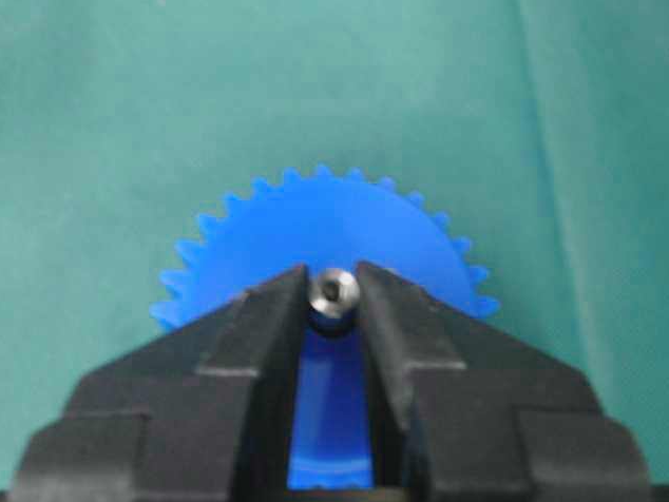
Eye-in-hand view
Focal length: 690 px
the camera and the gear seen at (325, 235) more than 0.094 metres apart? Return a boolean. true
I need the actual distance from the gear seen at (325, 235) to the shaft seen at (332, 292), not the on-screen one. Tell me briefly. ~0.018 metres
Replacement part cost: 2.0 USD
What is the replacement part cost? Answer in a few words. 2.0 USD
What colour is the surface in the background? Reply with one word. Green
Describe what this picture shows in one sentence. Two dark gripper fingers hold a small shiny metal pin or shaft above a blue toothed gear on a green surface.
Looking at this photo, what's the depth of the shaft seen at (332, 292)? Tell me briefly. I'd estimate 0.164 metres.
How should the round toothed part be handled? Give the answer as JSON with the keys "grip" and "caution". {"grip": "hold it gently and keep it level", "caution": "avoid pressing hard on the teeth"}
